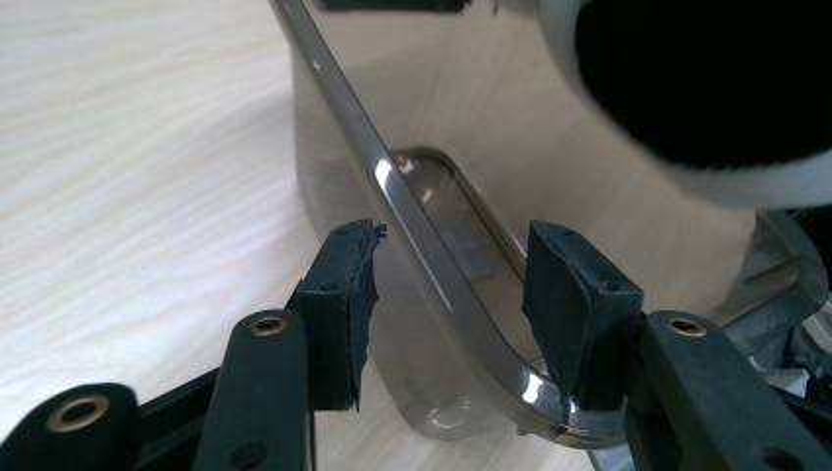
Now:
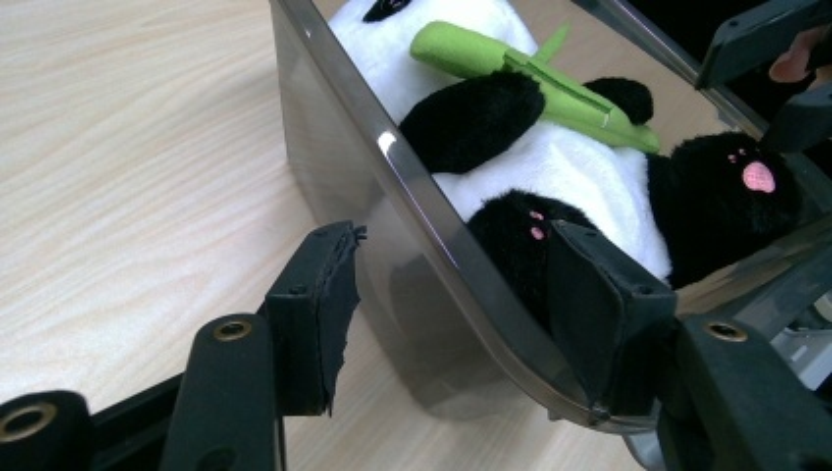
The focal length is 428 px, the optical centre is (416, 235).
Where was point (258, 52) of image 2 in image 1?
[277, 83]
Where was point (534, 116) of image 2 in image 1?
moved
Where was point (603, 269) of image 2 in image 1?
on the gripper
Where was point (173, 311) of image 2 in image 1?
[198, 323]
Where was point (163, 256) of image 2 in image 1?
[189, 272]
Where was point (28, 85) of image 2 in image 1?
[68, 111]
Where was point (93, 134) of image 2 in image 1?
[126, 157]
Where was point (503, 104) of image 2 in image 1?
moved
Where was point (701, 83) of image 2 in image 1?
moved
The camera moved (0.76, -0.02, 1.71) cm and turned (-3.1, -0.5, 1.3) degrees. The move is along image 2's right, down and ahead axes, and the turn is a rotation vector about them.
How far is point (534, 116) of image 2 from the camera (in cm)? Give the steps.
Same point in image 1: it moved, so can't triangulate
Depth by eye ≈ 15.4 cm
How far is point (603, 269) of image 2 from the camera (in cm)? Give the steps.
Same point in image 1: it moves with the camera, so can't triangulate
Depth by eye ≈ 7.6 cm
